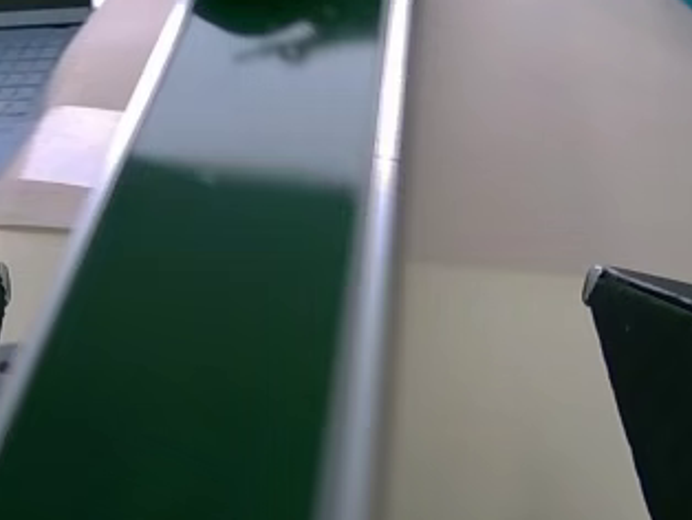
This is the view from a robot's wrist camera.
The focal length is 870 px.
(1) is the point at (128,347) more distant from the lens than the point at (27,34)
Solution: no
(2) how far is it the point at (166,364) to the point at (303,360)
Solution: Somewhere around 1.3 inches.
(3) What is the distance between the camera and the point at (596,291)?
Solution: I'd say 4.3 inches.
(4) Distance of the point at (166,364) from the lens?
Solution: 8.2 inches.
(5) What's the depth of the point at (303,360) in this frame?
Solution: The camera is 8.3 inches from the point at (303,360).
(6) distance from camera to the point at (60,331)?
Solution: I'd estimate 8.5 inches.
(7) Along the viewing direction, how far away is the point at (289,408)?
Solution: 7.9 inches from the camera.
